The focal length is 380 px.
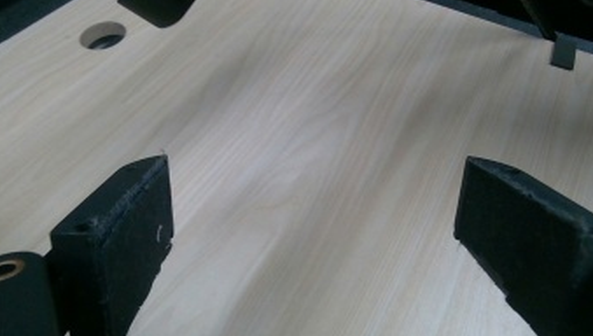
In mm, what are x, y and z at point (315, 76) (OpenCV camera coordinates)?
(19, -91, 374)

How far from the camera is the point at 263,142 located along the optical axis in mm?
325

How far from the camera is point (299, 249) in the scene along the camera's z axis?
0.901 feet

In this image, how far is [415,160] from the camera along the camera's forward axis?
321mm

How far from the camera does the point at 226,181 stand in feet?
0.995

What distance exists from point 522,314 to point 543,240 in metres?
0.017

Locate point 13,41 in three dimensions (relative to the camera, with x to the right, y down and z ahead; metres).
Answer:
(-0.307, -0.137, 0.388)

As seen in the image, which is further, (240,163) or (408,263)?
(240,163)

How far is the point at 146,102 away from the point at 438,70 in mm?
288

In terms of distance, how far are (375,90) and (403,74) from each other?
38 mm

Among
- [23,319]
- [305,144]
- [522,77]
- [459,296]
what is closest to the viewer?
[23,319]

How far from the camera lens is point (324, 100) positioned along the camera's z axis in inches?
14.02

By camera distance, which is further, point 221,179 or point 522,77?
point 522,77

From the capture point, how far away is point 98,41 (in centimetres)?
41.4

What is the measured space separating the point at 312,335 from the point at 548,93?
31.8 cm

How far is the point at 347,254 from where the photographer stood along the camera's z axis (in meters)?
0.274

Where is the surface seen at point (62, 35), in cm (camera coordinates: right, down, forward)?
(-25.8, -14.5, 39.6)

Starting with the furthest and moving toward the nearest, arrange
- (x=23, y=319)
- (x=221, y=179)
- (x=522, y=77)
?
(x=522, y=77), (x=221, y=179), (x=23, y=319)

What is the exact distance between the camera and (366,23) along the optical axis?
16.70 inches

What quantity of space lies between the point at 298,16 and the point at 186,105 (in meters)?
0.176

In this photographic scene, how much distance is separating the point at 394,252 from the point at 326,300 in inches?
2.38

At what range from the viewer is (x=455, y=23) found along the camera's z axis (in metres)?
0.428

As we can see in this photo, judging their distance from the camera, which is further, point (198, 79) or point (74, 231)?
point (198, 79)
